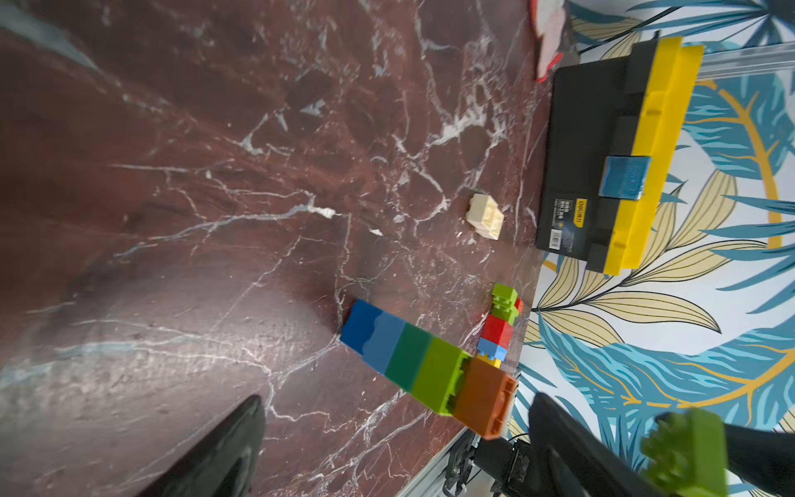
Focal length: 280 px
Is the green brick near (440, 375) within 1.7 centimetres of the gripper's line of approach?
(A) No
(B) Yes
(A) No
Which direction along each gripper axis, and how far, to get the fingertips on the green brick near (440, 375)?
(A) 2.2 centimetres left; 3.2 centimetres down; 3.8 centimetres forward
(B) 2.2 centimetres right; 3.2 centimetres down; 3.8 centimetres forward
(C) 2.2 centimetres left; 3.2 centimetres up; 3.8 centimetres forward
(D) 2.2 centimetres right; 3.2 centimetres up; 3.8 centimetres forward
(B) 2.2 centimetres right; 3.2 centimetres down; 3.8 centimetres forward
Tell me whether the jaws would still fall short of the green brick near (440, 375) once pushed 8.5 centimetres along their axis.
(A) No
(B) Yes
(A) No
